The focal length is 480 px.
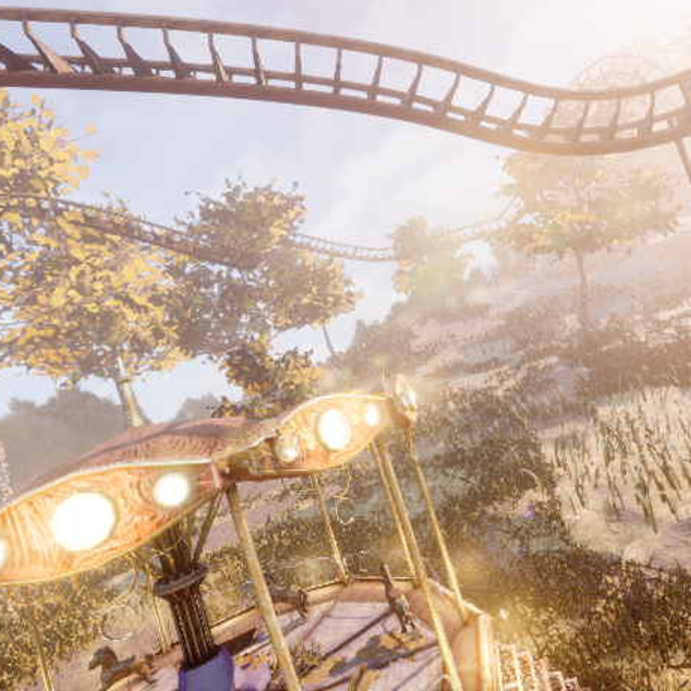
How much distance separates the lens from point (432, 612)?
5.23 metres

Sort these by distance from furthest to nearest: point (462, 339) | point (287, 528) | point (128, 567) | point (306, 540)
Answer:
point (462, 339), point (128, 567), point (287, 528), point (306, 540)

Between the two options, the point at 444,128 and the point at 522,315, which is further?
the point at 522,315

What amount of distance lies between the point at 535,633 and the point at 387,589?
12.1 feet

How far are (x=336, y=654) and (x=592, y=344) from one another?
89.6 feet

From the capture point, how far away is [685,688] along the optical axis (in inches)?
243

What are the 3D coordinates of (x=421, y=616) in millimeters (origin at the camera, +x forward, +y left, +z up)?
(7930, -1303, -4526)

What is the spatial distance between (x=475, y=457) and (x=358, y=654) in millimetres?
12104

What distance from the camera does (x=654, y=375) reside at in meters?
20.6

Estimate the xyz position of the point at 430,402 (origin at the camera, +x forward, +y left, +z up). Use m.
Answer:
(29.72, -5.46, -3.58)

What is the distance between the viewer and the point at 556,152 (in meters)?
12.0

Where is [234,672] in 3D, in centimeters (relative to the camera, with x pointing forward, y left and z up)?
(690, 151, -456)

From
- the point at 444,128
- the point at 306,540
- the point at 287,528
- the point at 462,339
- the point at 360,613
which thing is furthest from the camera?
the point at 462,339

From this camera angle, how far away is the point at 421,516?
50.4 feet

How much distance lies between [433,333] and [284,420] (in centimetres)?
4931

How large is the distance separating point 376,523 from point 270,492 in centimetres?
1085

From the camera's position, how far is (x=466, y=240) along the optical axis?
47.3 meters

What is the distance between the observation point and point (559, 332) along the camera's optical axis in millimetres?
35285

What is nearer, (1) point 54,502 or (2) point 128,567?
(1) point 54,502

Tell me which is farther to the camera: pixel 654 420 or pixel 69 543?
pixel 654 420

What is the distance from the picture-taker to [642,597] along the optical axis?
27.0 feet

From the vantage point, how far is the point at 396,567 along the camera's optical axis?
13.6 meters

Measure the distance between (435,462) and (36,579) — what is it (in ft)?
57.2
